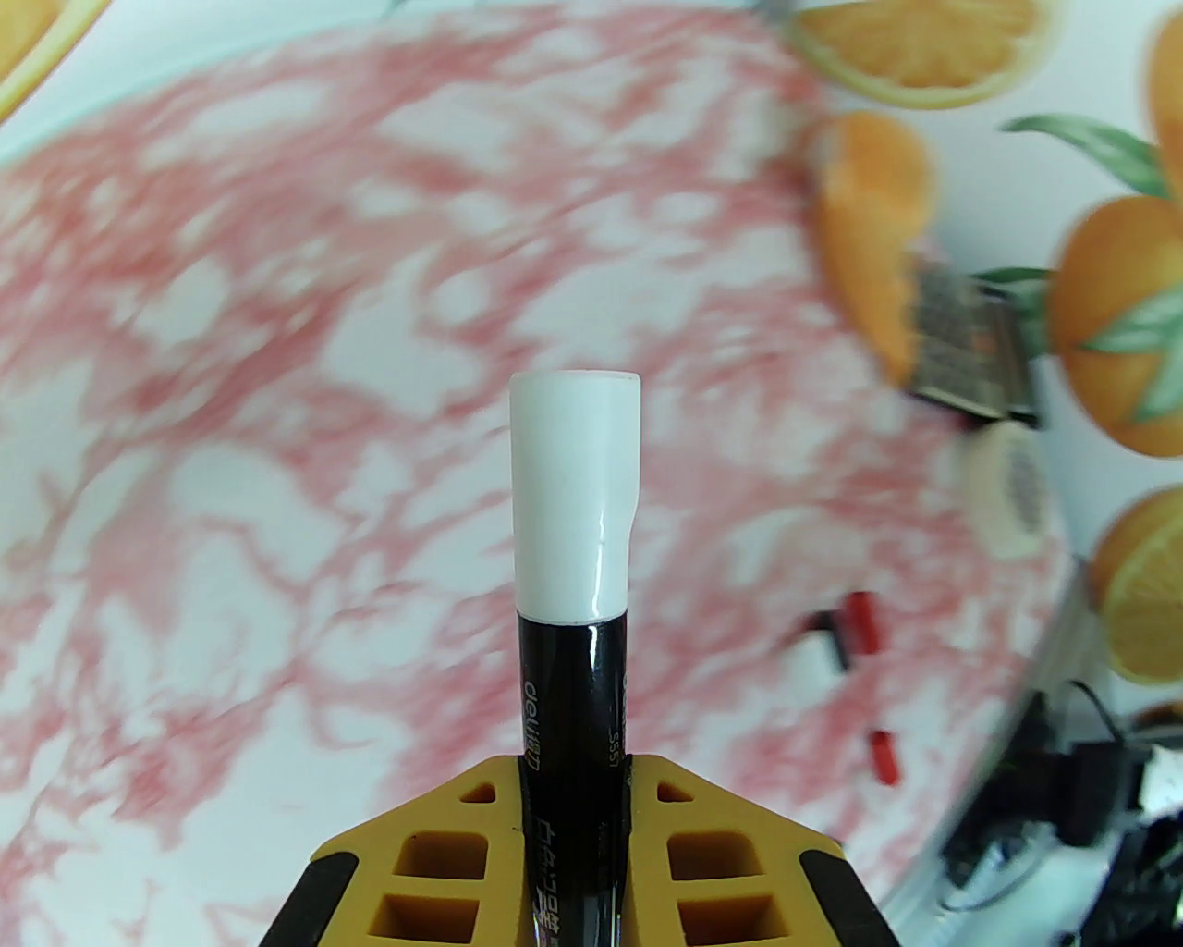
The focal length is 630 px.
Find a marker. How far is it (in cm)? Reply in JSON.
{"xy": [573, 422], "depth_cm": 7.4}
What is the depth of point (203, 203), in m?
0.28
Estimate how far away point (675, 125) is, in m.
0.44
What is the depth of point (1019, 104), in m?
0.37
